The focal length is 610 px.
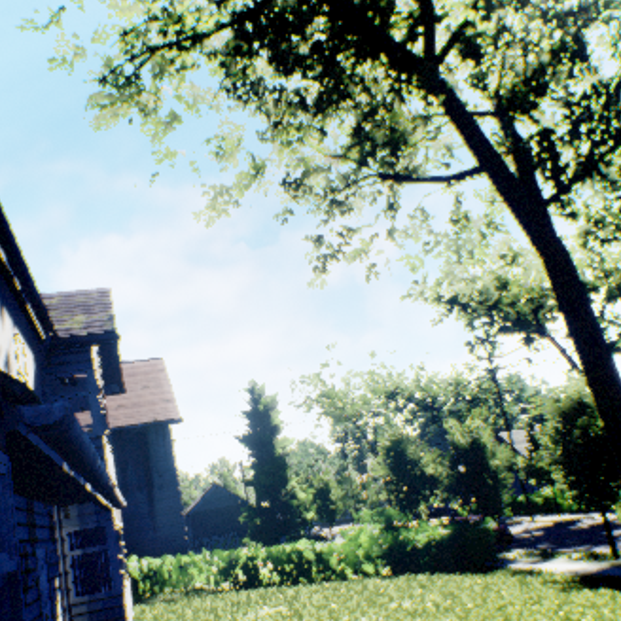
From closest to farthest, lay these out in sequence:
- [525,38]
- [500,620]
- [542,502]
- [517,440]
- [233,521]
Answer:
[500,620], [525,38], [542,502], [233,521], [517,440]

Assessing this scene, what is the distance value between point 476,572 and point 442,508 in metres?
42.4

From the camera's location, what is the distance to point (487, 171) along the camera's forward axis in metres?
13.5

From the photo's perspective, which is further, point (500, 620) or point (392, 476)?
point (392, 476)

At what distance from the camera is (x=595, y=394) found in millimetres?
12334

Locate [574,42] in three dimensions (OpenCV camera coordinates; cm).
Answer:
(678, -682, 1785)

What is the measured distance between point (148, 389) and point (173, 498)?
605 centimetres

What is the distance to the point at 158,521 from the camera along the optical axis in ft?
80.7

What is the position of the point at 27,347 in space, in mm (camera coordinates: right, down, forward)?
(-5625, 755, 11500)

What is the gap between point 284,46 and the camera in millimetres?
15939

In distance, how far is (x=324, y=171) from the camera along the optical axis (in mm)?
20885

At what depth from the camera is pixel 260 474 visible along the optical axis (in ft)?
157

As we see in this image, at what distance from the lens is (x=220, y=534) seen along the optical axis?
51.0 metres

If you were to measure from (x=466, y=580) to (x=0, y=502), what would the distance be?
19056mm

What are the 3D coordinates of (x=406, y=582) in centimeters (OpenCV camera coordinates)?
(308, 893, 1913)

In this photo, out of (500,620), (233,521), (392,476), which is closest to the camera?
(500,620)

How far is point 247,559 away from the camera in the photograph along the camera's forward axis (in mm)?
21342

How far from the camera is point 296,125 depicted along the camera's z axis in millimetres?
17987

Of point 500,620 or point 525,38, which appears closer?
point 500,620

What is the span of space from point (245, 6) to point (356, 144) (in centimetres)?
602

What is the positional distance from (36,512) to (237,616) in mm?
6840

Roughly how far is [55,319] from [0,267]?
4.84 metres
